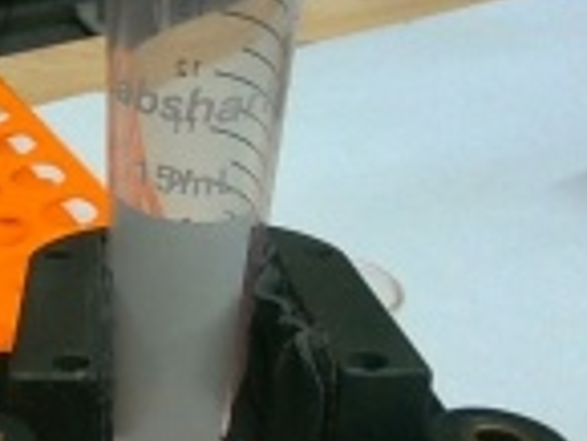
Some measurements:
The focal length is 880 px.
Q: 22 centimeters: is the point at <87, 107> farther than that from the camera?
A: Yes.
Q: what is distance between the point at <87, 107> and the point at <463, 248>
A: 18.1 centimeters.
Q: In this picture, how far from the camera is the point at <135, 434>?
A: 9.4 centimeters.
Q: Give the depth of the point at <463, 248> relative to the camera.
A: 36.0 centimeters.
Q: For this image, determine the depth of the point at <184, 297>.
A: 7.9 centimeters.
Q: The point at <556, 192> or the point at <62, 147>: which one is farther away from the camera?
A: The point at <556, 192>.
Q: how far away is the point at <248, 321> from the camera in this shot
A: 8.7 centimeters.
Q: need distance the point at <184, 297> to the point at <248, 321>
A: 1.0 centimeters.
